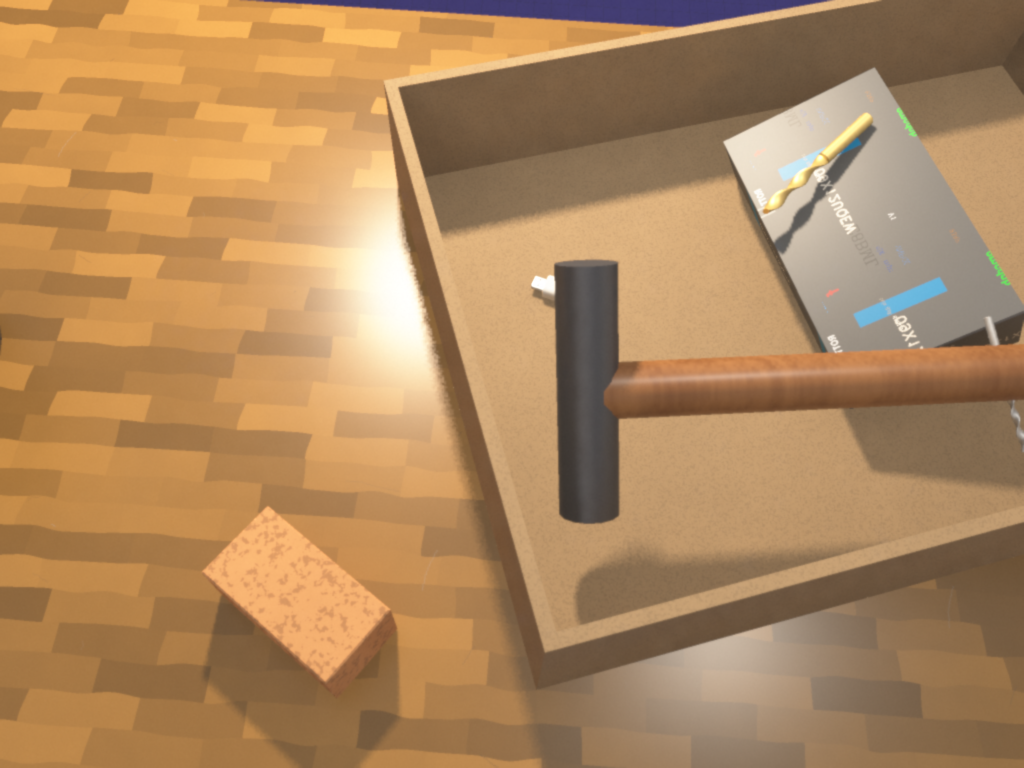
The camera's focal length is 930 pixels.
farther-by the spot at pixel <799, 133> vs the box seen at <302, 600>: 11 cm
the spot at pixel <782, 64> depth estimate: 54 cm
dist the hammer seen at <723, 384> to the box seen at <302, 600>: 20 cm
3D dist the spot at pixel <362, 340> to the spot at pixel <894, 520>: 28 cm
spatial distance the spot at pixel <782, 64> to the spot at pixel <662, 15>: 148 cm
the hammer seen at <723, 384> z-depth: 39 cm
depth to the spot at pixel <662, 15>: 190 cm
